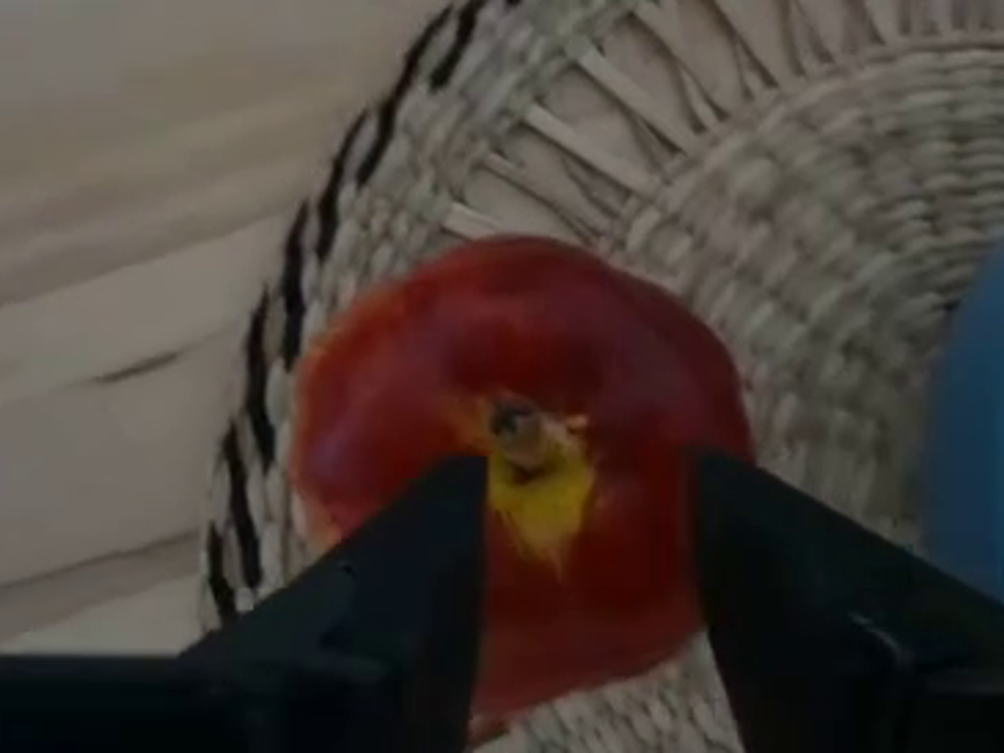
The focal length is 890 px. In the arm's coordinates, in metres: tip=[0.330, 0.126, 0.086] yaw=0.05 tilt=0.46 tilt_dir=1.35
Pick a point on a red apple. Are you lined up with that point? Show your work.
Red apple: at (518, 460)
Going straight down, the gripper lands at: (596, 495)
Error right in the image: about -0.011 m
Error up in the image: about 0.005 m
Image right, in the arm's axes = (cos(yaw), sin(yaw)) = (cos(0.05), sin(0.05)) = (0.999, 0.050)
Image up, in the arm's axes = (-sin(yaw), cos(yaw)) = (-0.050, 0.999)
Move = error right * image right + error up * image up = -0.011 * (0.999, 0.050) + 0.005 * (-0.050, 0.999) = (-0.011, 0.004) m
New position = tip + move = (0.330, 0.126) + (-0.011, 0.004) = (0.319, 0.130) m
Distance to move = sqrt((-0.011)^2 + 0.004^2) = 0.012 m
Lined up (within 0.02 m)? 0.012 < 0.02, so yes
